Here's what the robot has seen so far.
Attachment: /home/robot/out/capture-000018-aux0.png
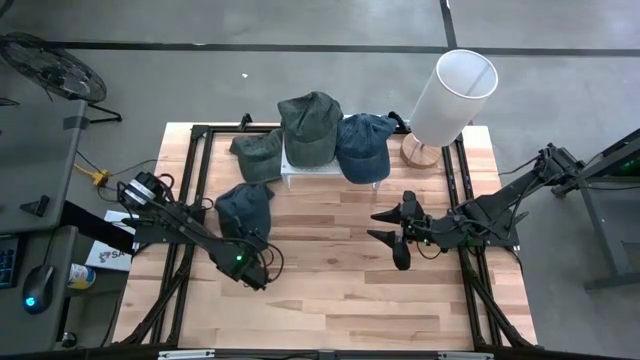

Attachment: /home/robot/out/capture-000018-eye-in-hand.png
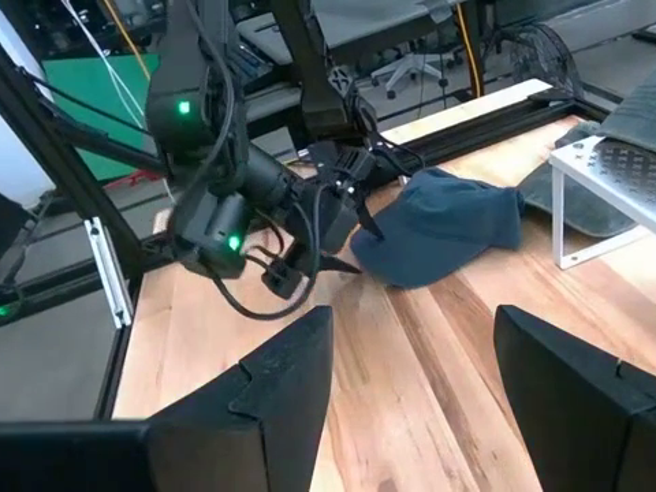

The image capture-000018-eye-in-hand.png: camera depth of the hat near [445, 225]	19.6 in
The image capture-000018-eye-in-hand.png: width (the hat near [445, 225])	8.0 in
